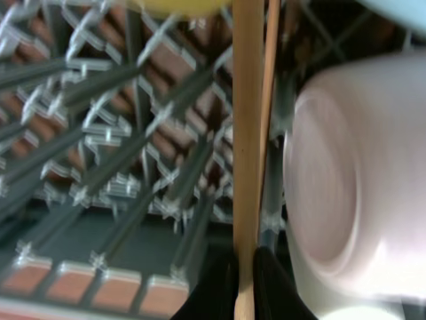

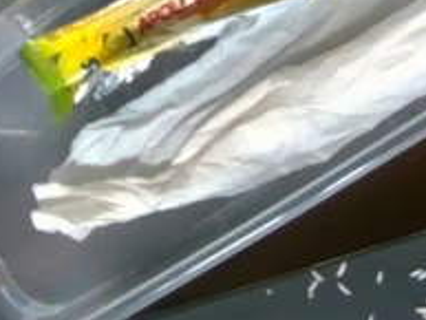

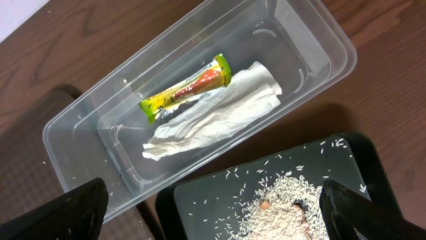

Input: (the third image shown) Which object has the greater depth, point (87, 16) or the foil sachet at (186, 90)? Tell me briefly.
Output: Farther: point (87, 16)
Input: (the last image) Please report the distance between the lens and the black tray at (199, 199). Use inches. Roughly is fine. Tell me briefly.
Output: 12 inches from the camera.
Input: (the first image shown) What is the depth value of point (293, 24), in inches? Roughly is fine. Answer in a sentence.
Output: I'd say 7 inches.
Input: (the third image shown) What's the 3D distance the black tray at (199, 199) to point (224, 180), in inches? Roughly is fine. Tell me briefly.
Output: Roughly 2 inches in a straight line.
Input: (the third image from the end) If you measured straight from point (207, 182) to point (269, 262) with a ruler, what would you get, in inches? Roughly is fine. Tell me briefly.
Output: roughly 7 inches
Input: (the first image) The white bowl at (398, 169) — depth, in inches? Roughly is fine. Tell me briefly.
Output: 3 inches or so.
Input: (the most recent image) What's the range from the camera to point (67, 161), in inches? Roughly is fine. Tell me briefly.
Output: Approximately 10 inches.
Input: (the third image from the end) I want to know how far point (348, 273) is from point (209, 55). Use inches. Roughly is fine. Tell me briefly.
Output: roughly 6 inches
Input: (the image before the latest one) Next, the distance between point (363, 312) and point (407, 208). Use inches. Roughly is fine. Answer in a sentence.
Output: I'd say 2 inches.
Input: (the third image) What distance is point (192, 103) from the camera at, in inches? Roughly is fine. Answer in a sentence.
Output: Point (192, 103) sits about 12 inches away.
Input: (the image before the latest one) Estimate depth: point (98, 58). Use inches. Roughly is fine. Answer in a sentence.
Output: The camera is 12 inches from point (98, 58).
